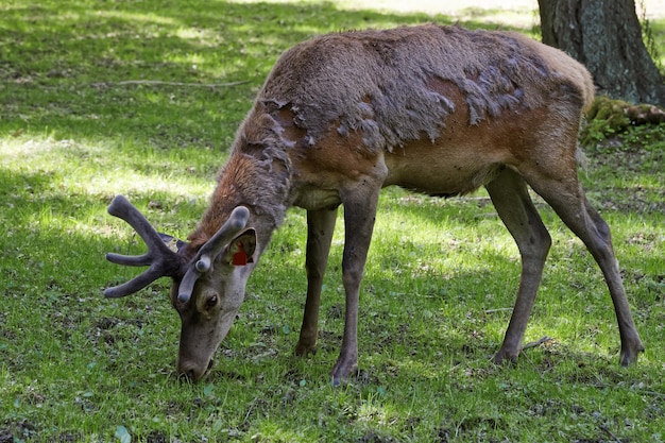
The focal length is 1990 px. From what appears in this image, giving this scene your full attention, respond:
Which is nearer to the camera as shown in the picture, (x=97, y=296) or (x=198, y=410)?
(x=198, y=410)

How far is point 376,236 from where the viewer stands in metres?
17.4

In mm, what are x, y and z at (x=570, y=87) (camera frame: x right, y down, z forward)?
(1518, -852, 12664)

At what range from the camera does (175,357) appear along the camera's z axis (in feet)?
40.6

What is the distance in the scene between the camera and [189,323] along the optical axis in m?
11.3

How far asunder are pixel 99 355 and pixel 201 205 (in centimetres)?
641

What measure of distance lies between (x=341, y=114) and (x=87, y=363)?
7.01 ft

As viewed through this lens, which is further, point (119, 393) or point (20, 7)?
point (20, 7)

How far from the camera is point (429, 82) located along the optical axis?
12.3 meters

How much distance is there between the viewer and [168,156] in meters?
21.7

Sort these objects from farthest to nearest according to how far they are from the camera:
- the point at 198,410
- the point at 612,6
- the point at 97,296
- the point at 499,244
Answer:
the point at 612,6 → the point at 499,244 → the point at 97,296 → the point at 198,410

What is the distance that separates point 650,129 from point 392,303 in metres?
8.39

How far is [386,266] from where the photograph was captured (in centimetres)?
1633

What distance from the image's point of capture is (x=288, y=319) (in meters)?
14.1

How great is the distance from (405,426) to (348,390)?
41.7 inches

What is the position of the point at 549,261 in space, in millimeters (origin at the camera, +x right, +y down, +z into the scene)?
(1797, 334, 16453)

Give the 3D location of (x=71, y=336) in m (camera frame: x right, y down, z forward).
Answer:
(-1.68, 0.74, 12.85)

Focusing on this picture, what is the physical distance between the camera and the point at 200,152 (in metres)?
22.2

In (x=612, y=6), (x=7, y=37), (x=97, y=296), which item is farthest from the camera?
(x=7, y=37)

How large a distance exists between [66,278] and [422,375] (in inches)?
151

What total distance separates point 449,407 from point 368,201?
1588mm

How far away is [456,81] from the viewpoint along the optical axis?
40.6 ft
